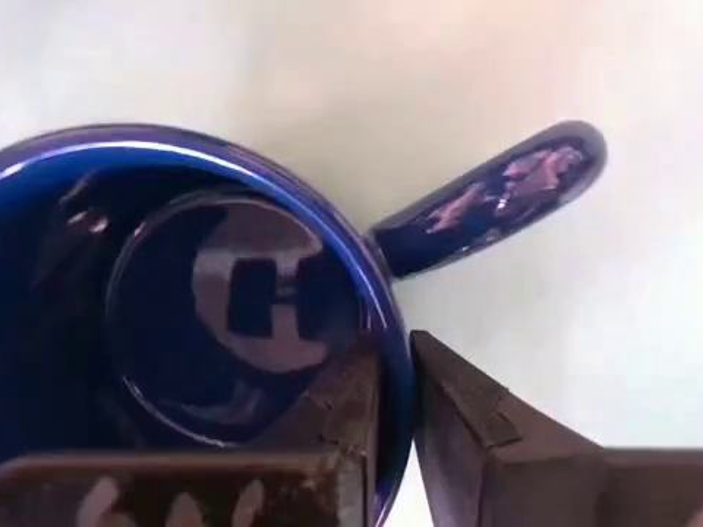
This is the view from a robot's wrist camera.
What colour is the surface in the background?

Off-white

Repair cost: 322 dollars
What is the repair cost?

The repair cost is 322 dollars.

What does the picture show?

A robot gripper has its jaws on either side of the rim of a shiny dark blue mug on a pale surface.

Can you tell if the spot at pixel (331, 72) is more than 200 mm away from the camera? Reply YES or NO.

NO.

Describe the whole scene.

A glossy dark blue mug is seen from above, with its handle pointing to the upper right. Two dark gripper jaws come in from the bottom, one on each side of the mug's rim. The background is a plain, blurry, whitish surface.

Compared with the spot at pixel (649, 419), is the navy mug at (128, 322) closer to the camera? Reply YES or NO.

YES.

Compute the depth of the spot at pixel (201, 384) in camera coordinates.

Maybe 137 mm.

